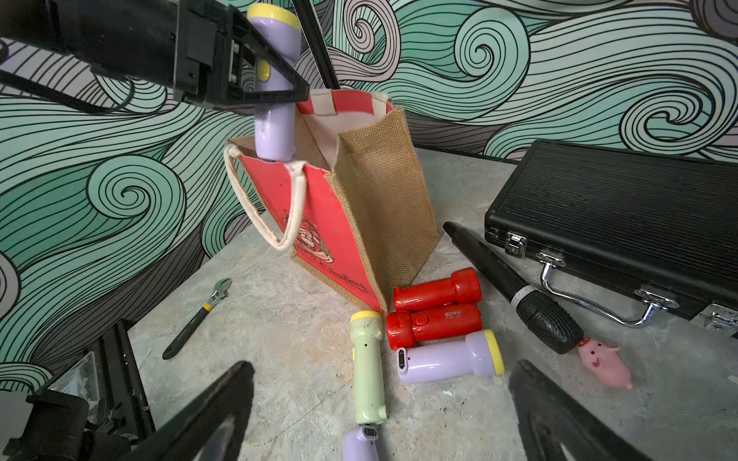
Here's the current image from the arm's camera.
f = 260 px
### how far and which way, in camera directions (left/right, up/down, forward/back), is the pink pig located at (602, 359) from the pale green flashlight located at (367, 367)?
24.6 cm to the right, then 3.8 cm up, then 6.3 cm back

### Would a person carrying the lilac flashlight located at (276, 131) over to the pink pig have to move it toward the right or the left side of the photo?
Right

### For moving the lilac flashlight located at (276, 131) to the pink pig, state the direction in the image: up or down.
Down

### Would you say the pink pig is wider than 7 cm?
No

